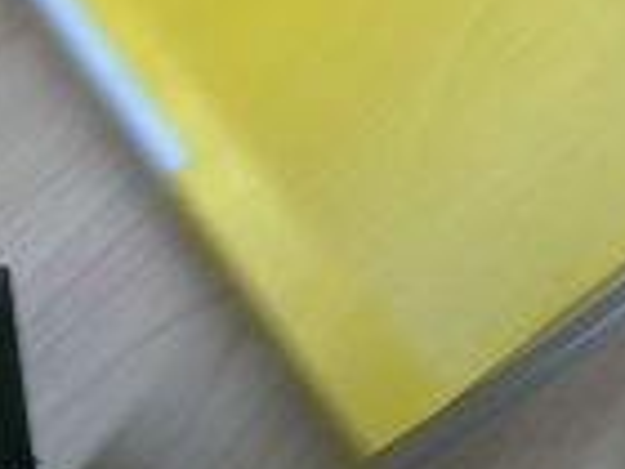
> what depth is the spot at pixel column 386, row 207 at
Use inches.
around 3.8 in
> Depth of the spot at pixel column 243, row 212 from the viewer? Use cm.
around 9.8 cm
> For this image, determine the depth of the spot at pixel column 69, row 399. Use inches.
around 4.3 in
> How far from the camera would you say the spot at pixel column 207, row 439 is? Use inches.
around 4.2 in
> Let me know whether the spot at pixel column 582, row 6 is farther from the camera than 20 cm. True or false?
false
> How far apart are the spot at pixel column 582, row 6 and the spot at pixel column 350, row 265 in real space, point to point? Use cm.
around 3.8 cm
